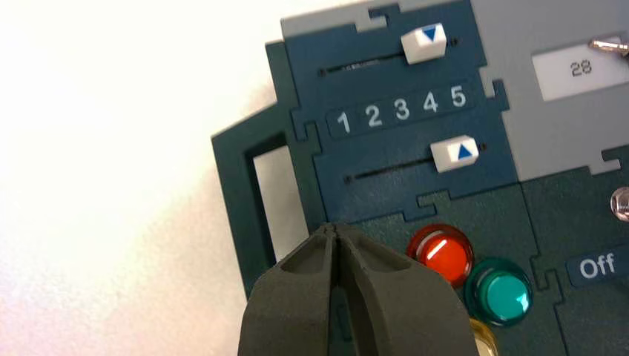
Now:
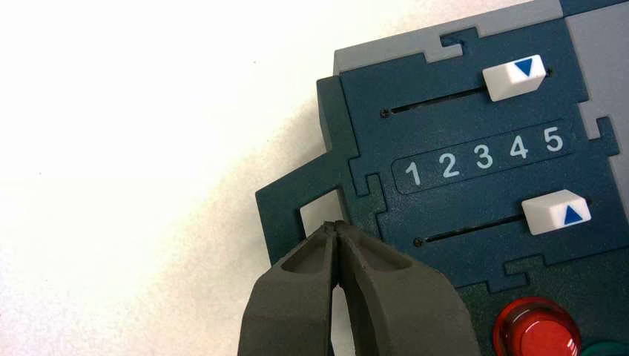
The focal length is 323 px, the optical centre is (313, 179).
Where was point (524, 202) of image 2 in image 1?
[432, 144]
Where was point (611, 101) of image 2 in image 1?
[504, 67]
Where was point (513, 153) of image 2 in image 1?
[426, 107]
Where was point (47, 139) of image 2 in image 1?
[26, 103]
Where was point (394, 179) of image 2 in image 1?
[328, 127]
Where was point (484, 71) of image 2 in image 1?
[402, 38]
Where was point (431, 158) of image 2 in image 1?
[359, 110]
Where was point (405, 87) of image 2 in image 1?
[338, 51]
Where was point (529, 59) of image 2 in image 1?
[434, 27]
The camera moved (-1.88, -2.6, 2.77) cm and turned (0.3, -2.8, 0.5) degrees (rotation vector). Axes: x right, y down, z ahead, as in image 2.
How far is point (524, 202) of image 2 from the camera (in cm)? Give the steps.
Same point in image 1: (432, 144)
Lens distortion: small
Corrected for the turn = (432, 144) rotated by (-0.3, 2.8, -0.5) degrees = (450, 144)
Disparity in x = 450 - 524 = -74 px
Pixels from centre = 450 - 313 = 137 px
Depth = (focal length × move right - pixels from centre × move ahead) / disparity = (323 × (-1.88) - 137 × 2.77) / (-74) = (-607.24 - 379.49) / (-74) = -986.73 / (-74) = 13.3 cm
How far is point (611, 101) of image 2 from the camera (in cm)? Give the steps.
Same point in image 1: (504, 67)
Lens distortion: small
Corrected for the turn = (504, 67) rotated by (-0.3, 2.8, -0.5) degrees = (525, 64)
Disparity in x = 525 - 611 = -86 px
Pixels from centre = 525 - 313 = 212 px
Depth = (focal length × move right - pixels from centre × move ahead) / disparity = (323 × (-1.88) - 212 × 2.77) / (-86) = (-607.24 - 587.24) / (-86) = -1194.48 / (-86) = 13.9 cm
